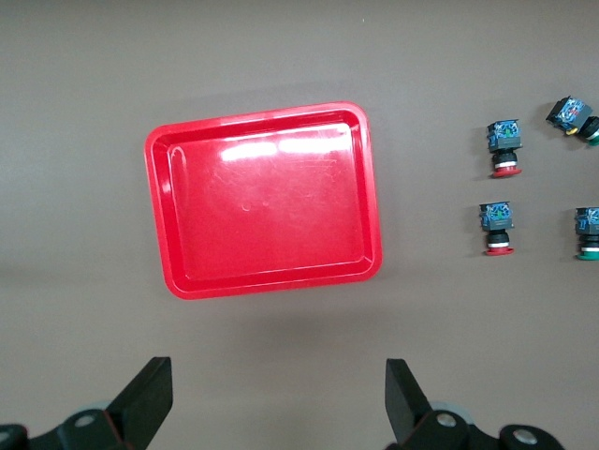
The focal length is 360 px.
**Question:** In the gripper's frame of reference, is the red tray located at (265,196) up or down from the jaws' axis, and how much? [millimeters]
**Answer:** Move 77mm up.

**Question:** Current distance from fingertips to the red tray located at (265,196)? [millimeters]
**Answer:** 417mm from the fingertips.

